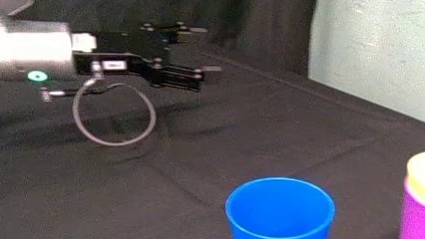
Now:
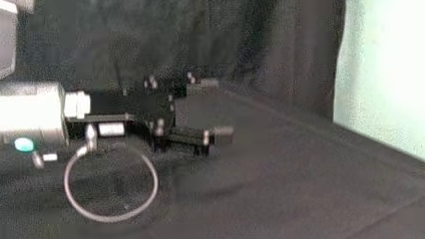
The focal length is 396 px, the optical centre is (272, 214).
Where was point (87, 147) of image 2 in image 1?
[94, 78]
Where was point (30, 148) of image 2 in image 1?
[43, 77]
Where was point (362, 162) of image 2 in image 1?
[333, 109]
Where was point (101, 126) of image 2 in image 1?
[104, 62]
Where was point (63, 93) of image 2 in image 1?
[71, 33]
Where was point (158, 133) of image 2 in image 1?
[156, 67]
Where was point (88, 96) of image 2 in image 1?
[93, 37]
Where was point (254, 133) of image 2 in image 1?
[236, 86]
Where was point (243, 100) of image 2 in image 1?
[225, 60]
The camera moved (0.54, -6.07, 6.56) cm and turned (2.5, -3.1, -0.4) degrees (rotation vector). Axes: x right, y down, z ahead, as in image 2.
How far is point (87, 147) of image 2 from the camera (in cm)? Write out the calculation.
Match in image 1: (94, 78)
Lens distortion: small
Without the rotation = (94, 78) rotated by (-2.5, 3.1, 0.4) degrees = (122, 99)
Parallax in y = 99 - 147 = -48 px
Pixels from centre = 99 - 214 = -115 px
Depth = (focal length * move down - pixels from centre * move ahead) / parallax = (396 * (-6.07) - (-115) * 6.56) / (-48) = (-2403.72 - (-754.4)) / (-48) = -1649.32 / (-48) = 34.4 cm
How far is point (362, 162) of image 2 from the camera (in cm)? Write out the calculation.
Match in image 1: (333, 109)
Lens distortion: small
Without the rotation = (333, 109) rotated by (-2.5, 3.1, 0.4) degrees = (355, 127)
Parallax in y = 127 - 162 = -35 px
Pixels from centre = 127 - 214 = -87 px
Depth = (focal length * move down - pixels from centre * move ahead) / parallax = (396 * (-6.07) - (-87) * 6.56) / (-35) = (-2403.72 - (-570.72)) / (-35) = -1833 / (-35) = 52.4 cm
